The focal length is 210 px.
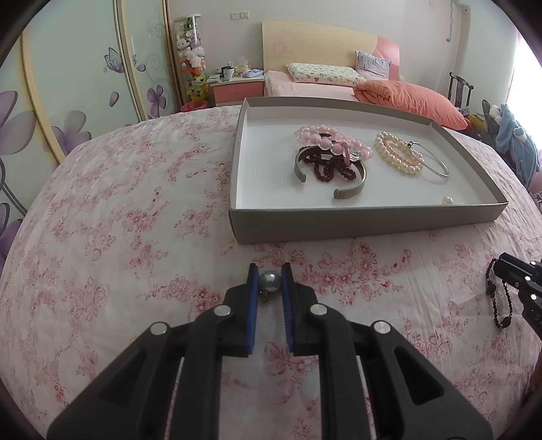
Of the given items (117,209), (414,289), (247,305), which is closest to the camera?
(247,305)

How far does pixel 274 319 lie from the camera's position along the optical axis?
11.2 cm

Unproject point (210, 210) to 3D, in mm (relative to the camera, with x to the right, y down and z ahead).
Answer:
(-49, -9, 165)

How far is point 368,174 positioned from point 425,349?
168mm

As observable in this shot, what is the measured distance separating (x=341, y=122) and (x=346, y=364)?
0.960 ft

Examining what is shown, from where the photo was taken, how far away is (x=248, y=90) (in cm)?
156.4

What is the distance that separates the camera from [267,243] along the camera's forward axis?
5.70 inches

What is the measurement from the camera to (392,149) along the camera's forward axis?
0.22 metres

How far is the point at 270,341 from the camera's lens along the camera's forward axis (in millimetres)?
103

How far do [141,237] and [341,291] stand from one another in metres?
0.16

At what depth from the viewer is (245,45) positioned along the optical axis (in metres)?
1.47

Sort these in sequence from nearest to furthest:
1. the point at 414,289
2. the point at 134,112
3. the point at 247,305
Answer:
the point at 247,305
the point at 414,289
the point at 134,112

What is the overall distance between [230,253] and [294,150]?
0.14m

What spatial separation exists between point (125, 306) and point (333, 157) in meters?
0.22

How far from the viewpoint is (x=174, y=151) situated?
0.750 feet

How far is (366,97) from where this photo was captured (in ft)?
3.67

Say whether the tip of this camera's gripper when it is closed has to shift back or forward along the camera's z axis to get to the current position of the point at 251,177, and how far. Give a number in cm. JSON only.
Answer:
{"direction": "forward", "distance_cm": 5.6}

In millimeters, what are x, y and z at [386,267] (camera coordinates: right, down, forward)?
(83, 33, 130)

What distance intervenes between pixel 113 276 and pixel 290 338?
0.14m

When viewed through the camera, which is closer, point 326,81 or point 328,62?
point 326,81

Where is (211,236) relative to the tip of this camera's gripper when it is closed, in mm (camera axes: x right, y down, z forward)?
(-43, -23, 19)

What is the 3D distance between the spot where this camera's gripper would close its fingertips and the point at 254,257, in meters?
0.02

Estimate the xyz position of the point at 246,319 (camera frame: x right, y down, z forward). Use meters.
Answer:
(-0.010, 0.040, 0.078)

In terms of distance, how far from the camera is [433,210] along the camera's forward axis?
121mm

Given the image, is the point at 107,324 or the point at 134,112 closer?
the point at 107,324

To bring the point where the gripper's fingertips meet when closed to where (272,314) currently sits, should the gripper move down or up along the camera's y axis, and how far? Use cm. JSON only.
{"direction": "down", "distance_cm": 2.0}

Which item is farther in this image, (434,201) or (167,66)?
(167,66)
